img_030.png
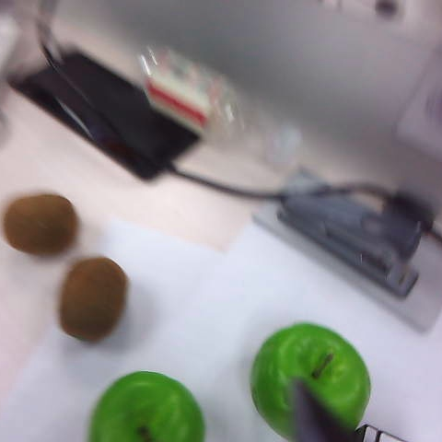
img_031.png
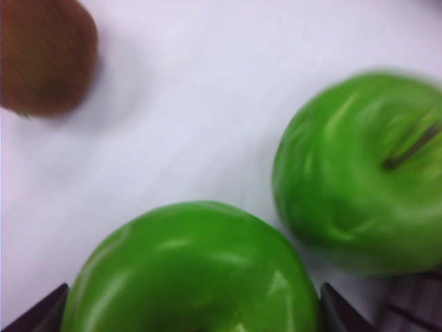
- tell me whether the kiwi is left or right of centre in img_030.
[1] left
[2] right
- 1
